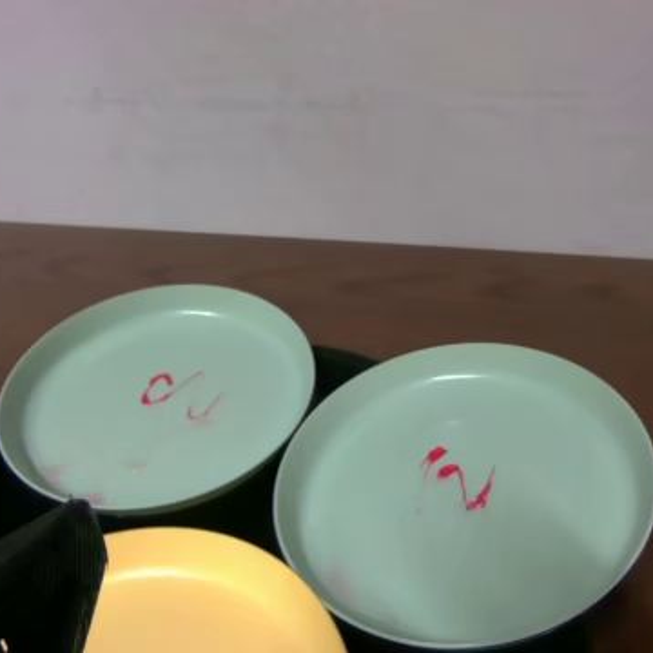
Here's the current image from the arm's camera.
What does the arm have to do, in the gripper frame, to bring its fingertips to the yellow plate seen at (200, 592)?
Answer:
Left: 79mm; down: 149mm; forward: 118mm
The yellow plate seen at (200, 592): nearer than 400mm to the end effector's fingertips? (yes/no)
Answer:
Yes
